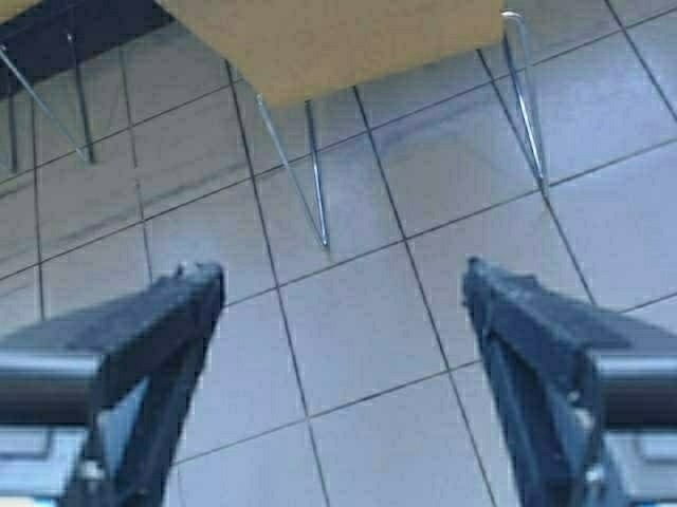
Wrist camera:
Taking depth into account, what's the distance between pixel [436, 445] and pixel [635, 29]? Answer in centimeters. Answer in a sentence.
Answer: From pixel [436, 445] to pixel [635, 29] it is 93.9 cm.
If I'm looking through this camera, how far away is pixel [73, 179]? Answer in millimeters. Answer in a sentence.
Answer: The z-distance from the camera to pixel [73, 179] is 1634 mm.
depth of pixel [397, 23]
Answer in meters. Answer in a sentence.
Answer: The camera sees pixel [397, 23] at a depth of 0.855 m.
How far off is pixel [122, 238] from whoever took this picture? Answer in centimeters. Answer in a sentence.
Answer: Pixel [122, 238] is at a depth of 154.2 cm.
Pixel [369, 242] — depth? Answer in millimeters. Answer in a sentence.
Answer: Pixel [369, 242] lies at roughly 1405 mm from the camera.
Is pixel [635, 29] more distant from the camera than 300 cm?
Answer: nope
